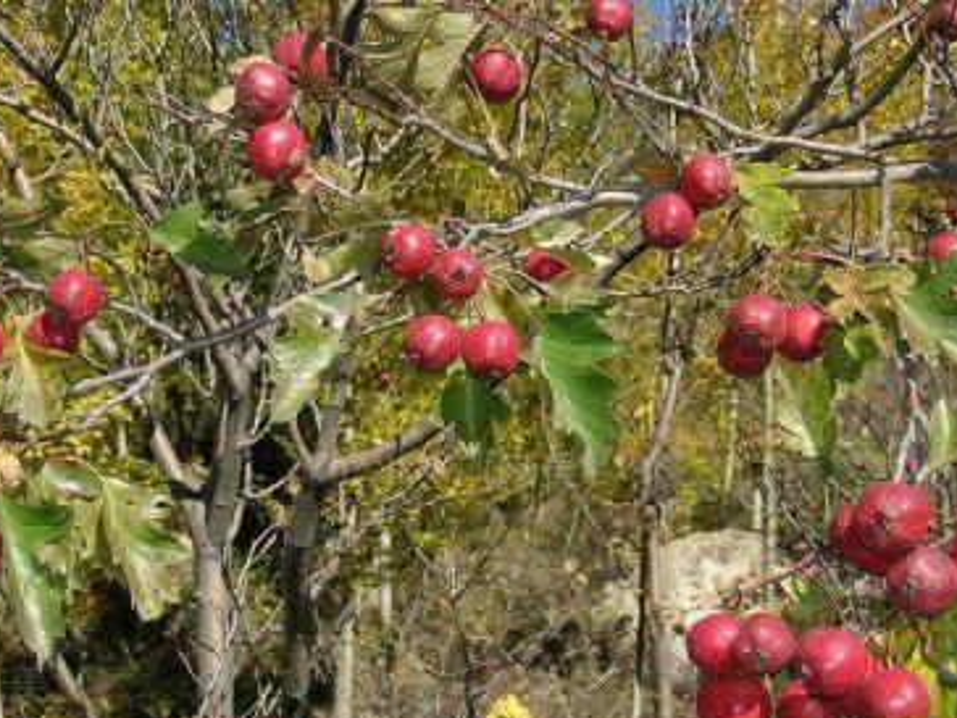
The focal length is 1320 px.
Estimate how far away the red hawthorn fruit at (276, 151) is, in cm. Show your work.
Opposite edges: (277, 120), (277, 182)
Actual span ≈ 2.0 cm
Span in pixels = 182 - 120 = 62 px
Distance from the camera = focal length × actual span / span in pixels = 1320 × 2.0 / 62 = 42.6 cm
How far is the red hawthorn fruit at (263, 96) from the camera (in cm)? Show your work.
Opposite edges: (262, 59), (262, 125)
Actual span ≈ 2.2 cm
Span in pixels = 125 - 59 = 66 px
Distance from the camera = focal length × actual span / span in pixels = 1320 × 2.2 / 66 = 44.0 cm
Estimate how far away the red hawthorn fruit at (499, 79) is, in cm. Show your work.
Opposite edges: (495, 48), (495, 104)
Actual span ≈ 2.1 cm
Span in pixels = 104 - 48 = 56 px
Distance from the camera = focal length × actual span / span in pixels = 1320 × 2.1 / 56 = 49.5 cm
